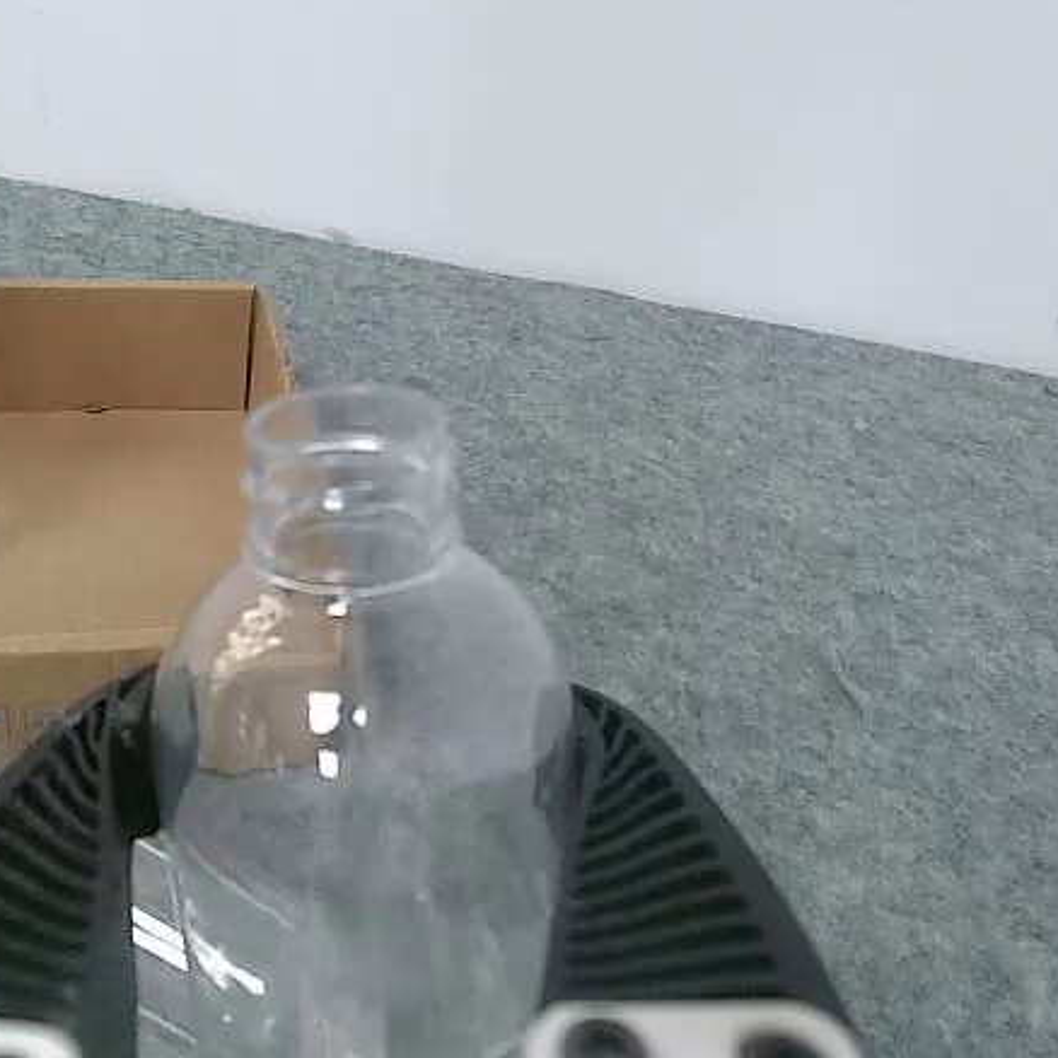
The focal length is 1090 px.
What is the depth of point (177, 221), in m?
0.629
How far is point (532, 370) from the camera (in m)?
0.565
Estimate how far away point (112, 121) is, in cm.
60.1
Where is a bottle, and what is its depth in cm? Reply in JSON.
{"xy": [365, 706], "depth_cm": 11.0}
